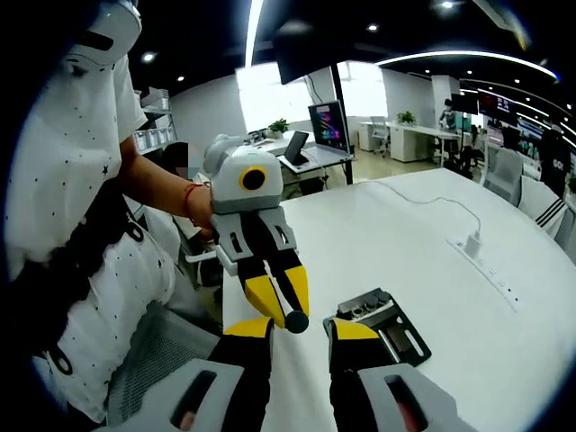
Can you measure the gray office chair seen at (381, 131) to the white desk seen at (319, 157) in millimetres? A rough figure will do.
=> 3478
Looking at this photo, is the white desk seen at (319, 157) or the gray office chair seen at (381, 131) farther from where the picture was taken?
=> gray office chair
